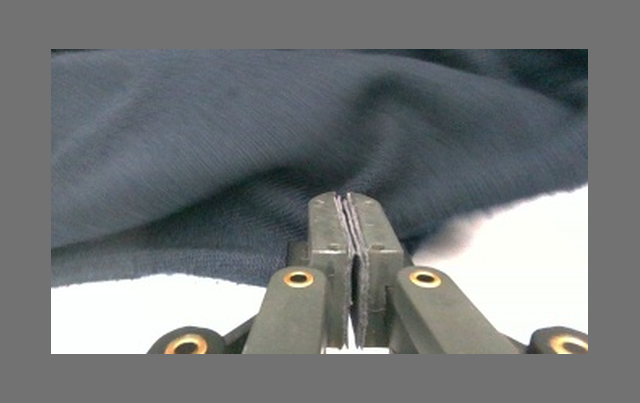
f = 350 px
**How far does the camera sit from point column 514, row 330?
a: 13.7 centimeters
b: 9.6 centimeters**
a: 13.7 centimeters

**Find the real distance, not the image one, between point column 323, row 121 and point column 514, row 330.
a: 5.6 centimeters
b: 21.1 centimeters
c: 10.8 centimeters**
c: 10.8 centimeters

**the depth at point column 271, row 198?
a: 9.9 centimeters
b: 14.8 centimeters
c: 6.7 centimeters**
b: 14.8 centimeters

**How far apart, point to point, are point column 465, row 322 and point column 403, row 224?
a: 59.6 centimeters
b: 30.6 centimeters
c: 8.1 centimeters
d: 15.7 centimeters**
c: 8.1 centimeters

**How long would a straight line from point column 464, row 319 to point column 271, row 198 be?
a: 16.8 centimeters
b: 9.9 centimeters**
b: 9.9 centimeters

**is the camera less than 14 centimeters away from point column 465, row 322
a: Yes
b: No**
a: Yes

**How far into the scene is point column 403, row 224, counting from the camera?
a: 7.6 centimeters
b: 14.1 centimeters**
b: 14.1 centimeters

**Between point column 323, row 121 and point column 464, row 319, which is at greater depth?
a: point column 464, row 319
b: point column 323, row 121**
b: point column 323, row 121

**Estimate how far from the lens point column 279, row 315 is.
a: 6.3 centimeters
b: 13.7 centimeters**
a: 6.3 centimeters

